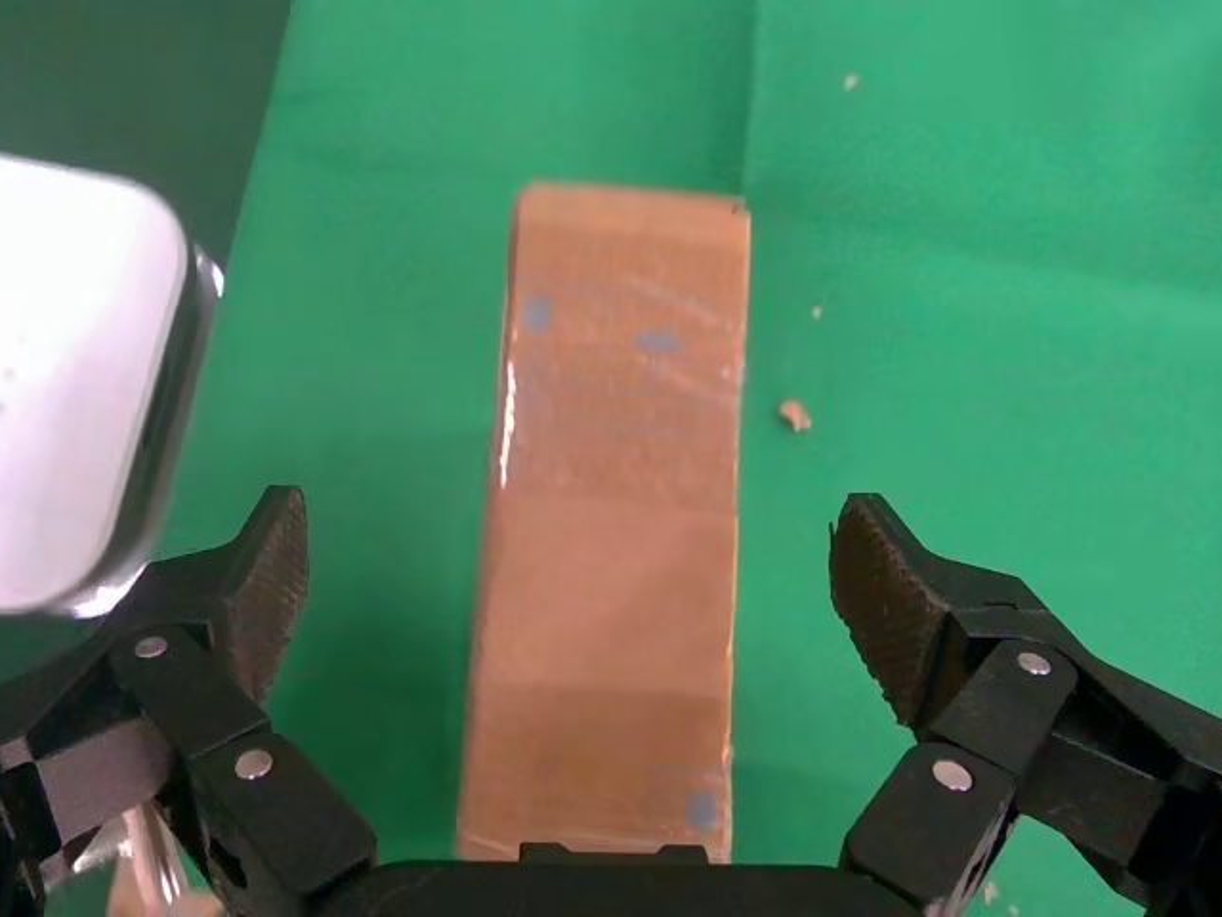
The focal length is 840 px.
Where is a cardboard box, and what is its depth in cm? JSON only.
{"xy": [598, 692], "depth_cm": 16.6}
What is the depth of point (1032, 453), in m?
0.415
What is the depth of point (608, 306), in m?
0.180
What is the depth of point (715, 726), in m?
0.164
